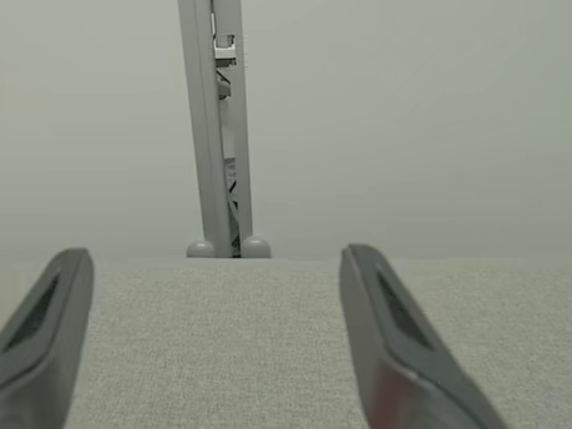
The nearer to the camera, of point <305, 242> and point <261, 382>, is point <261, 382>.
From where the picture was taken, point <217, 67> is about 722 millimetres away.
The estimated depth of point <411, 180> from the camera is 776 millimetres.
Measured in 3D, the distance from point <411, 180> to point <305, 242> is 152 millimetres.
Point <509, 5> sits 690 millimetres from the camera.
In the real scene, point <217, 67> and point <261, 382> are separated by 465 millimetres, point to point.
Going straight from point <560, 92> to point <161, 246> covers 509 millimetres.
